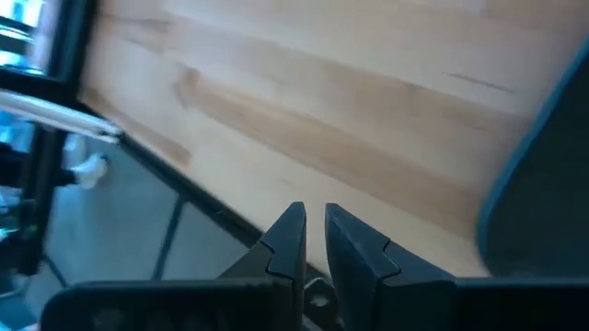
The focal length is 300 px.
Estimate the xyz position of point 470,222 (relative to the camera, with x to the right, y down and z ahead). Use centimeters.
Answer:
(10.1, 3.3, 17.1)

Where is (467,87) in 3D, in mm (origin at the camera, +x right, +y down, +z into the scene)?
(100, -45, 172)

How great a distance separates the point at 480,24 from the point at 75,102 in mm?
471

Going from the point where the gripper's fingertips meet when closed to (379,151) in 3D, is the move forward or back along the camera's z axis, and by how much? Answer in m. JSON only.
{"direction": "forward", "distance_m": 0.090}

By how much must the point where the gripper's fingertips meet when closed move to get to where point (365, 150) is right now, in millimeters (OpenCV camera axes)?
(38, -29, 95)

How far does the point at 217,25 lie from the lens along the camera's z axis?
27.9cm

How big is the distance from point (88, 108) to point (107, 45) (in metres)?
0.087

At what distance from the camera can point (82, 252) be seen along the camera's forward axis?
6.673 ft

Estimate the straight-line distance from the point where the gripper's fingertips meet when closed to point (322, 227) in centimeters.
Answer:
11.5

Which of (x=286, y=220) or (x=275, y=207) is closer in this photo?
(x=286, y=220)

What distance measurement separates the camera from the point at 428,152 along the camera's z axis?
183 millimetres

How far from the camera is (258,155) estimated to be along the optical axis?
0.827ft

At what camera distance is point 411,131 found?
18.8 cm

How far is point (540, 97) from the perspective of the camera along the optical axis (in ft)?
0.505

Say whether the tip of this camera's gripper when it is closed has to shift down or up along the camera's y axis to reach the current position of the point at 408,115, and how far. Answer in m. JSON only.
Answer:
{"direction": "up", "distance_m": 0.050}

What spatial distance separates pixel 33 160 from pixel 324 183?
44.2 centimetres

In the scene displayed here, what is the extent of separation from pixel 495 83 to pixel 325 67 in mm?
108

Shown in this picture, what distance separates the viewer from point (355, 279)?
7.3 centimetres

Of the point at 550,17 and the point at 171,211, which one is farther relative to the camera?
the point at 171,211

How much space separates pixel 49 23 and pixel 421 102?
0.512 metres

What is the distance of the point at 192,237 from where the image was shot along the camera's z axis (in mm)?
295

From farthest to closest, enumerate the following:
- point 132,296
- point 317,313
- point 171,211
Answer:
point 171,211, point 317,313, point 132,296

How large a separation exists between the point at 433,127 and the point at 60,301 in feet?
0.618

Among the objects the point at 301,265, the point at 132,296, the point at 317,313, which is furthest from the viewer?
the point at 317,313

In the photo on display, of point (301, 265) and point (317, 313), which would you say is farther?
point (317, 313)

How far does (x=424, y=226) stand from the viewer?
18.4 cm

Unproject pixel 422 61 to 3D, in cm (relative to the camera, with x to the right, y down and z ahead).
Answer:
(8.0, -6.5, 18.5)
